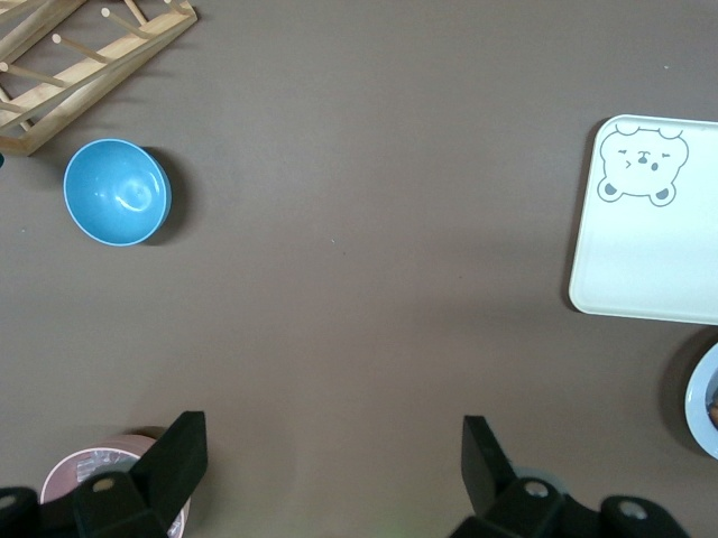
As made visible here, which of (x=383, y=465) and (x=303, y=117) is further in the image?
(x=383, y=465)

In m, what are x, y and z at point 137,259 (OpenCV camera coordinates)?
(-0.323, -0.021, 0.621)

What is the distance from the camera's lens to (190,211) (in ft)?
1.991

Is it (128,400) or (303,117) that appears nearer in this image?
(303,117)

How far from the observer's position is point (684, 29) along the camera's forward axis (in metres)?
0.545

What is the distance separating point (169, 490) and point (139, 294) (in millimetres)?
575

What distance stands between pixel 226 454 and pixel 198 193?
0.398 meters

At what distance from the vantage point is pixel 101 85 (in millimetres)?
563

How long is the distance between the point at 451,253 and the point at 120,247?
1.543 feet

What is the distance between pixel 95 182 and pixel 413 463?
603mm

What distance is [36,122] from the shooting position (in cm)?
58.9

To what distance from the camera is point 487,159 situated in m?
0.581

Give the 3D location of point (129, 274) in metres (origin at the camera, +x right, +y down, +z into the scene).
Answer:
(-0.337, 0.000, 0.625)

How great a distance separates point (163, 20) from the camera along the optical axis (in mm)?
539

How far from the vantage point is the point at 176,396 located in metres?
0.656

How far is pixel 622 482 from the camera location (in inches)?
25.73

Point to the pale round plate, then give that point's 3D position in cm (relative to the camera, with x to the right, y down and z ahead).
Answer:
(700,407), at (46.9, 18.5, 59.8)

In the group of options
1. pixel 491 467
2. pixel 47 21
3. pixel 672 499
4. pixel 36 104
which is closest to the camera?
pixel 491 467
